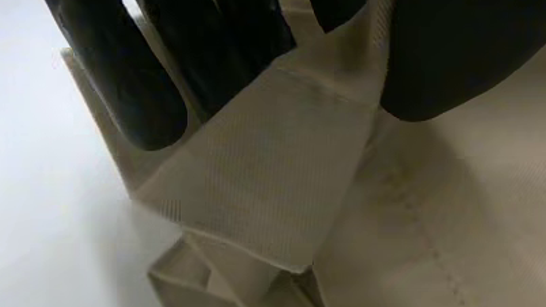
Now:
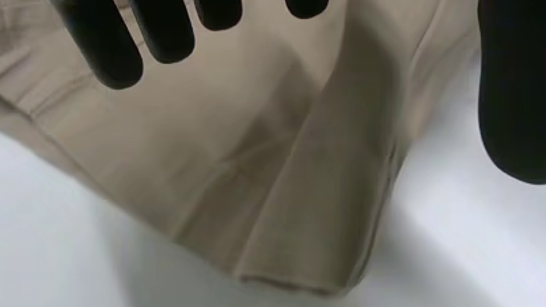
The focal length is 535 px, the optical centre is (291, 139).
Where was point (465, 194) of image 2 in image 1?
out of view
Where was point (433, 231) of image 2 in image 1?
out of view
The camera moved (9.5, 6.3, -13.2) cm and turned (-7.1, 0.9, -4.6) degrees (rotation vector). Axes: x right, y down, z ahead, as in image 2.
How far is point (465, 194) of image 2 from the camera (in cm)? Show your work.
In image 1: out of view, so can't triangulate
Depth by eye ~ 19.9 cm
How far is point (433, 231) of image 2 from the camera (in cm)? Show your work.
In image 1: out of view, so can't triangulate
Depth by eye ~ 19.2 cm
